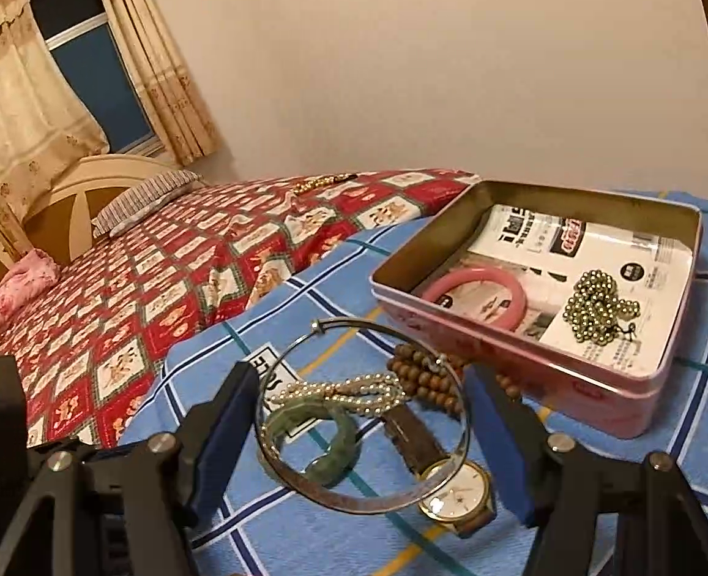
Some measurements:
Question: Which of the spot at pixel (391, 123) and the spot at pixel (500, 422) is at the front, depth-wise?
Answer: The spot at pixel (500, 422)

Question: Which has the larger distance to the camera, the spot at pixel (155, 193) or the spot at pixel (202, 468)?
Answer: The spot at pixel (155, 193)

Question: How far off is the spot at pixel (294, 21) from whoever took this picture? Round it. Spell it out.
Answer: One hundred fifty-six centimetres

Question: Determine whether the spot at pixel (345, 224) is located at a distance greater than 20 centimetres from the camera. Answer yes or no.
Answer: Yes

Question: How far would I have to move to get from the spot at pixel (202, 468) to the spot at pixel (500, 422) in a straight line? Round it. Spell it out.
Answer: Seven centimetres

